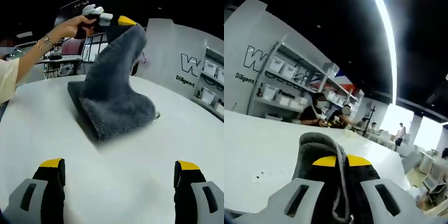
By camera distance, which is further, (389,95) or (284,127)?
(389,95)

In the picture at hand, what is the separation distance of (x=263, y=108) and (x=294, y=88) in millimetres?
1037

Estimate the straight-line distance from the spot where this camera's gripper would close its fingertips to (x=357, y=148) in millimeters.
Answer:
1017

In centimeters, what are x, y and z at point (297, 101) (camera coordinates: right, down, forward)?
(-95.1, -25.8, 231.1)

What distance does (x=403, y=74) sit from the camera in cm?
271.0

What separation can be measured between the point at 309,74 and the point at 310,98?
2.502 feet

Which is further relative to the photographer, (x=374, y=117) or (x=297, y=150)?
(x=374, y=117)

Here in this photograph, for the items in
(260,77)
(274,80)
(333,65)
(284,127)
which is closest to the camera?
(284,127)

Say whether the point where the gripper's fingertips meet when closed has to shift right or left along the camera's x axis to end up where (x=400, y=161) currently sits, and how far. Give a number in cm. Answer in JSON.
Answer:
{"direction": "right", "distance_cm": 86.0}

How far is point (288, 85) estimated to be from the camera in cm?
238.8

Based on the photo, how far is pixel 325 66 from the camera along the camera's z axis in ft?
9.20

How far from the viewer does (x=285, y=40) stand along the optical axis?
1.74 metres

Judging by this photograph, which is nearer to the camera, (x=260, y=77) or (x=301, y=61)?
(x=260, y=77)

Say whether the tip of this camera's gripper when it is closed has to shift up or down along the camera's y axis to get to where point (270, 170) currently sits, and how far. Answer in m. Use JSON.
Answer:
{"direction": "down", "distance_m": 0.177}

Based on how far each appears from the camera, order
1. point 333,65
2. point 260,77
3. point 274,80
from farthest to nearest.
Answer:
point 333,65 → point 274,80 → point 260,77

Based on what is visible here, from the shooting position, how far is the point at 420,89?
9.306 ft

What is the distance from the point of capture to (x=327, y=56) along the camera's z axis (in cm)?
313.7

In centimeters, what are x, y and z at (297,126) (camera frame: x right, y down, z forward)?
(-39.5, 14.9, 95.4)

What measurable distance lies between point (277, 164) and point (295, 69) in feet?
6.22

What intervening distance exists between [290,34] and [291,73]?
1243 mm

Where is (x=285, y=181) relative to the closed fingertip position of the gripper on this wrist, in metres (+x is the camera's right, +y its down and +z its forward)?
(-0.196, 0.205, 0.138)

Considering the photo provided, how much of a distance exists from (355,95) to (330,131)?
419.4 cm

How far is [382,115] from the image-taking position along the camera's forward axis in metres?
5.91

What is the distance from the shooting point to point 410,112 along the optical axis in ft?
16.09

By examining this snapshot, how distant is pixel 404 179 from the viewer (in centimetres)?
53.1

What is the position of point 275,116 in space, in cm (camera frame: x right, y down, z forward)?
(-152.5, 11.1, 218.7)

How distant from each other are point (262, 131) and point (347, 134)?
112.8 cm
